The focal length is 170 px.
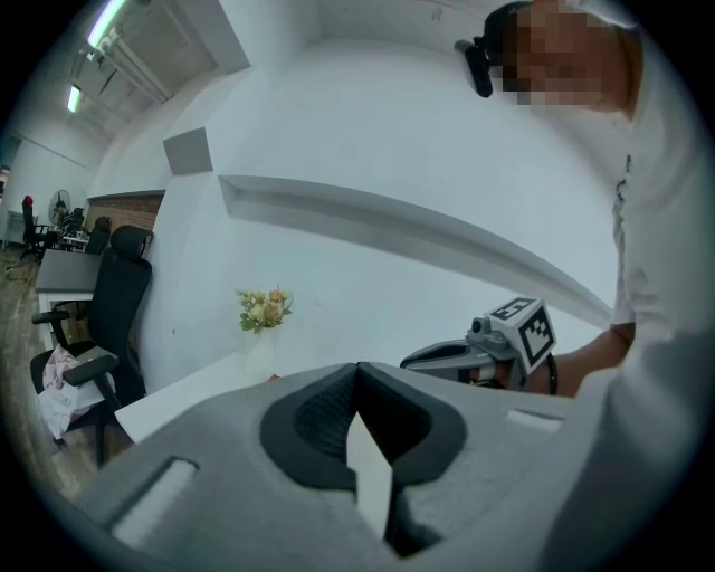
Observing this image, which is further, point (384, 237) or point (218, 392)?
point (384, 237)

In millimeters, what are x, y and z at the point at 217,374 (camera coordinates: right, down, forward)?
(-473, 304, 431)

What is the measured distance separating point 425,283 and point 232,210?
1.02 metres

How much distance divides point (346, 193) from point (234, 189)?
24.57 inches

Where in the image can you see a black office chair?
(113, 285)

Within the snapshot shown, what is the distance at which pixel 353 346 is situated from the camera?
0.70 meters

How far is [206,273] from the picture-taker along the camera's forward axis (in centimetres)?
66.8

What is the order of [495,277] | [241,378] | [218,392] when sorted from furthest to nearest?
[495,277], [241,378], [218,392]

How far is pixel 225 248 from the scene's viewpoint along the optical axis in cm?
72.6

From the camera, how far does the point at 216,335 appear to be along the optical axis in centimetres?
71.9

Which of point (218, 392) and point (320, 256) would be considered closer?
point (218, 392)

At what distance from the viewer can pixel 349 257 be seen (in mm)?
711

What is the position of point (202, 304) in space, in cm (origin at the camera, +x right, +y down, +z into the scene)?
(-80.4, 10.3, 69.2)

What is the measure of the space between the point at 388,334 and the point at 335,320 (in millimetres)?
234

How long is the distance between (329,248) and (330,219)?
13.3 centimetres

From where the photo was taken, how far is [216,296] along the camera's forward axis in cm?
72.1

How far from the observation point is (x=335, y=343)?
706 millimetres

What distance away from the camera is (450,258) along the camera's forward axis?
70.1 centimetres
